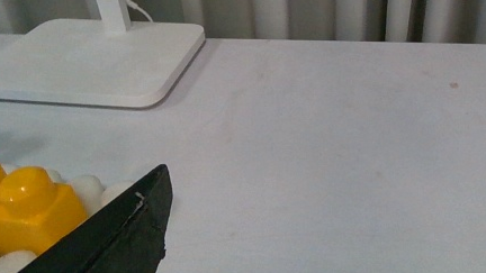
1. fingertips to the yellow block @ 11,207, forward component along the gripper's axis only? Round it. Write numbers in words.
Nine centimetres
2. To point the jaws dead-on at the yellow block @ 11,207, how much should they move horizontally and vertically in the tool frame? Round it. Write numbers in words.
Seventeen centimetres left, eleven centimetres down
